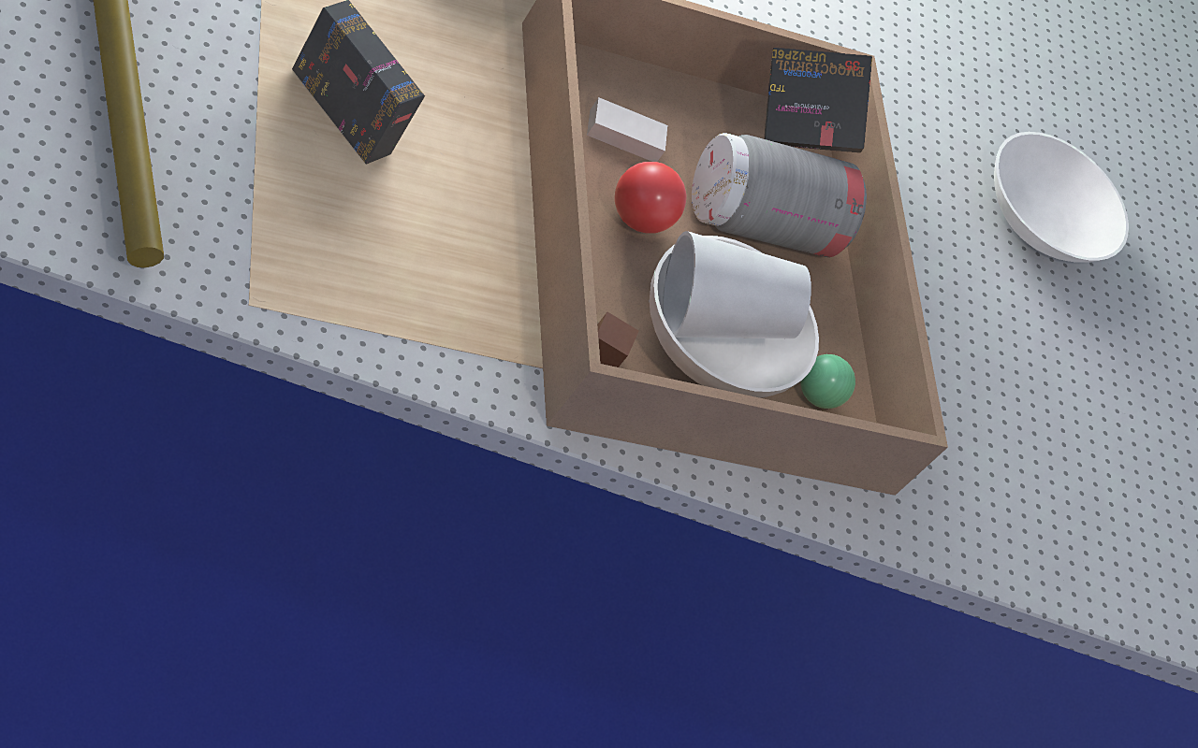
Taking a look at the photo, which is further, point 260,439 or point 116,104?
point 260,439

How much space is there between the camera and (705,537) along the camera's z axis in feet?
7.630

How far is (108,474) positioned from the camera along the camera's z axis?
6.678ft

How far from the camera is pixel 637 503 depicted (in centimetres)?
230.9

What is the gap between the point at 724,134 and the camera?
1663mm

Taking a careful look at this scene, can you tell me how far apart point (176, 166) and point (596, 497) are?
2.951 ft

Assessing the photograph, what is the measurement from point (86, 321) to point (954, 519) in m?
0.952

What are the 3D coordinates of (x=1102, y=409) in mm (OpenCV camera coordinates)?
(434, 31, 1791)

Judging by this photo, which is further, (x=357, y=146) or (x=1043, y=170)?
(x=1043, y=170)

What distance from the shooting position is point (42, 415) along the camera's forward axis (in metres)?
2.039

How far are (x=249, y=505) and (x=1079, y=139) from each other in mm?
893

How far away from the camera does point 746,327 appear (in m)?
1.553

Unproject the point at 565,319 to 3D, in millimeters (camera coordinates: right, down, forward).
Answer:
(-24, -40, 1515)

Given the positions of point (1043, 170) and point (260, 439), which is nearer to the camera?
point (1043, 170)

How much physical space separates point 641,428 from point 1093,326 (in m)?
0.530

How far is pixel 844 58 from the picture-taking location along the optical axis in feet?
5.514

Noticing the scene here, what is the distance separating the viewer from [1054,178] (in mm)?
1919
